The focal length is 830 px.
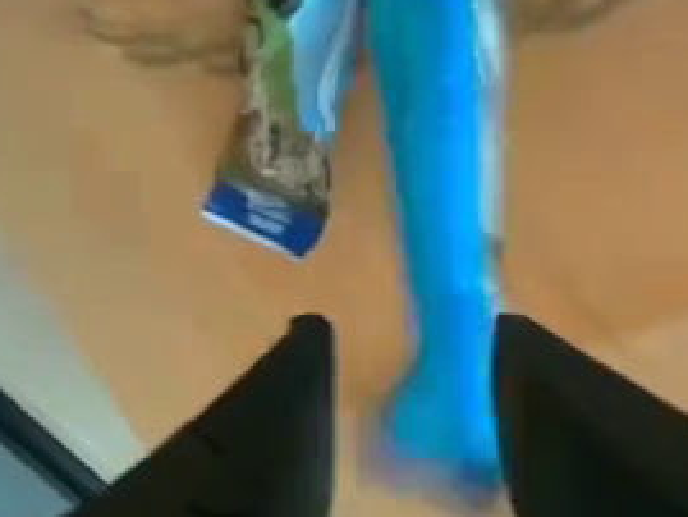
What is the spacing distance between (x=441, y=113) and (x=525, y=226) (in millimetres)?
79

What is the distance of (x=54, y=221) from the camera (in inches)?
10.19

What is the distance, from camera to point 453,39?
16.0cm

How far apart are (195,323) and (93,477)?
0.278 feet

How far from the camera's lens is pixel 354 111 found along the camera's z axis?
224mm

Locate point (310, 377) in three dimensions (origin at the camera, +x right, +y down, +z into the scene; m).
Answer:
(-0.003, 0.012, 0.086)

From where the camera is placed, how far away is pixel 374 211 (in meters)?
0.237

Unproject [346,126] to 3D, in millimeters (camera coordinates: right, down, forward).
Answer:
(1, -36, 227)

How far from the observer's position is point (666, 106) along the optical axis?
0.685 feet

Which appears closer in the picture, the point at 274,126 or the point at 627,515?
the point at 627,515

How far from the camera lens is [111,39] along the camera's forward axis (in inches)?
8.89

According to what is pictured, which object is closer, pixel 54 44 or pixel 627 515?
pixel 627 515

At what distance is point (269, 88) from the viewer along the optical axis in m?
0.196

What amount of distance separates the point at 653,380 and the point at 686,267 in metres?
0.038

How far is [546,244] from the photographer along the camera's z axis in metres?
0.232

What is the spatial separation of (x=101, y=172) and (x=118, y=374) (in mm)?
74

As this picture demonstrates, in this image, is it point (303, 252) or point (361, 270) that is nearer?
point (303, 252)
